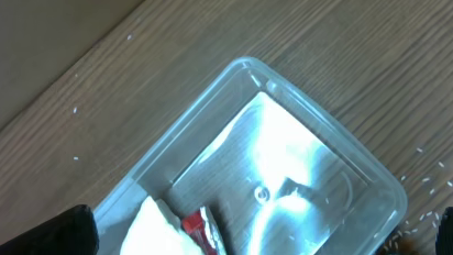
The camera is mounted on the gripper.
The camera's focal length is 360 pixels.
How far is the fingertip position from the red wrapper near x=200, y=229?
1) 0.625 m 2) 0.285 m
2
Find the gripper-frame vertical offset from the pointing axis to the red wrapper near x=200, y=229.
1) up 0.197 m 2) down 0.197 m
2
